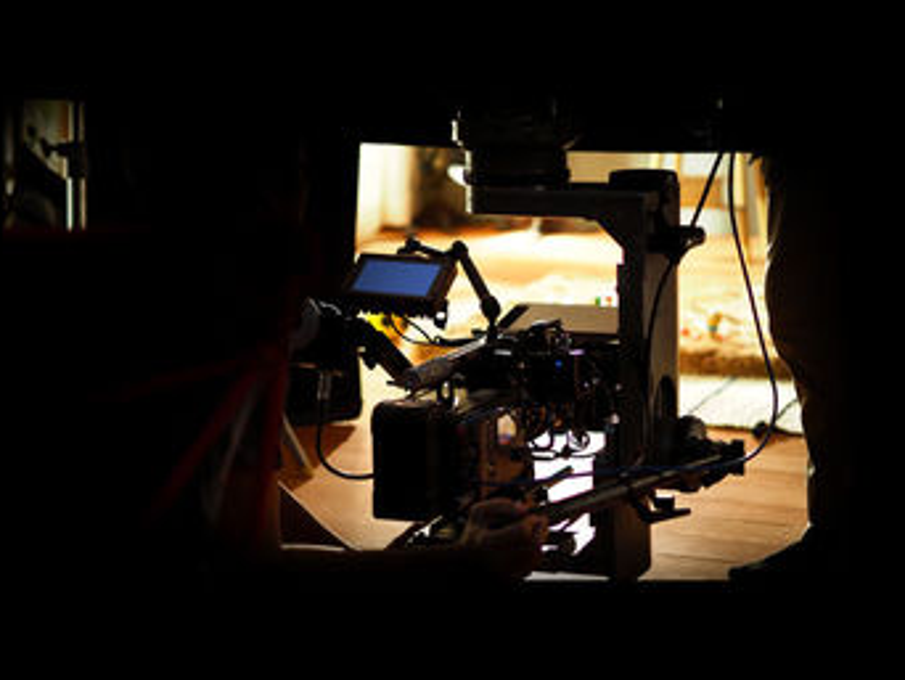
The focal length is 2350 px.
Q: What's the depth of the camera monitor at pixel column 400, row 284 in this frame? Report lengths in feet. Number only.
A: 11.9
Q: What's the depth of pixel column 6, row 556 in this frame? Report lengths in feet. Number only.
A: 9.3
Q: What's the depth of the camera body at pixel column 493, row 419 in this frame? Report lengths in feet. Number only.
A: 12.1
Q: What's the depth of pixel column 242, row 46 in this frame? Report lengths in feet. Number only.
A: 9.9
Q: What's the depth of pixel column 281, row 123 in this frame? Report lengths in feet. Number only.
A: 9.7
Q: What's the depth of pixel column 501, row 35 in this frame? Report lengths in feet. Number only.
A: 10.6
